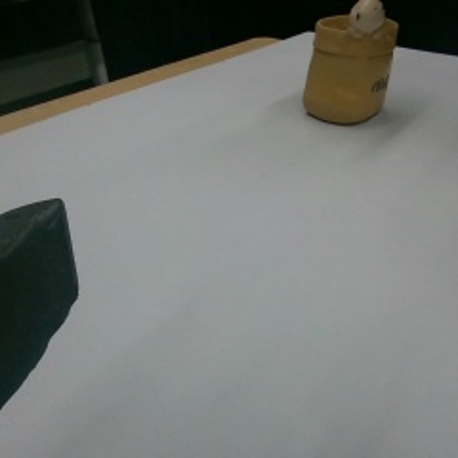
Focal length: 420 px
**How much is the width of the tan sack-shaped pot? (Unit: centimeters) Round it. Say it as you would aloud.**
Seven centimetres

